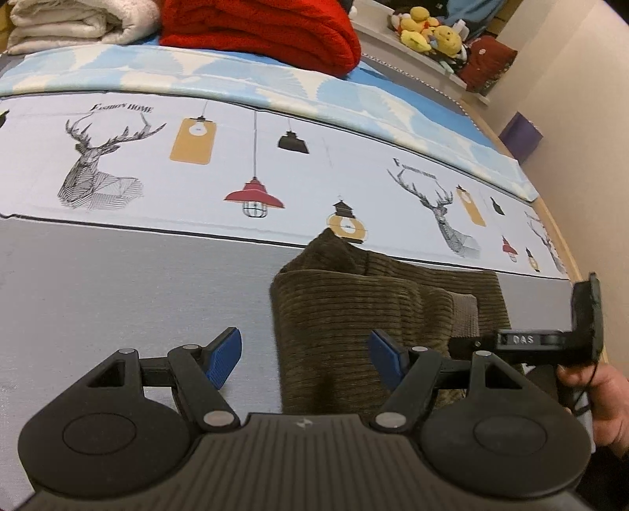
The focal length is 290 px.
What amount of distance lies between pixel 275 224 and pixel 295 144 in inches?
7.63

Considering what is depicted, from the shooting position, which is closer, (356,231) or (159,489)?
(159,489)

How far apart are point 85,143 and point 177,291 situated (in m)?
0.292

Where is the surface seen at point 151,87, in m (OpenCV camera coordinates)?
(-0.296, -0.333, 0.426)

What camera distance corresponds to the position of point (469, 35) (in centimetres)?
119.7

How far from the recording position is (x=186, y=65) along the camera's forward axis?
0.524 metres

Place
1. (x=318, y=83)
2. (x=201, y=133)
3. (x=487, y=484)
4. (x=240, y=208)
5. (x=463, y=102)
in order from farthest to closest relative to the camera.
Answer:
(x=463, y=102) > (x=318, y=83) > (x=201, y=133) > (x=240, y=208) > (x=487, y=484)

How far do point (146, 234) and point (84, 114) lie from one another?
0.986 feet

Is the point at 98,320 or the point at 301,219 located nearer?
the point at 98,320

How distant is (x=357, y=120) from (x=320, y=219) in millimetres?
353

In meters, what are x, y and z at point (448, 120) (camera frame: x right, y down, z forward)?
(0.550, -0.557, 0.958)

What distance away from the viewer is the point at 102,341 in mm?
214

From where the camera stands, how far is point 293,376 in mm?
239

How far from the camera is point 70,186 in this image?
0.276m

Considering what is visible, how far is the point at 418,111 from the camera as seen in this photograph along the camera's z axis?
82.6 cm

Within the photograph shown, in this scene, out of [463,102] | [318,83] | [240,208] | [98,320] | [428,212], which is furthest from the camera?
[463,102]

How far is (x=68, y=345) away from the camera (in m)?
0.196

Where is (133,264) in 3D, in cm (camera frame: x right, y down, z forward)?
(-18.2, 0.2, 26.7)

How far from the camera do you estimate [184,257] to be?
29.6 cm

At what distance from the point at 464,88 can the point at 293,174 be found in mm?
1367

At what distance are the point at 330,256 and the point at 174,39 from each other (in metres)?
0.720

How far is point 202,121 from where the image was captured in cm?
43.0
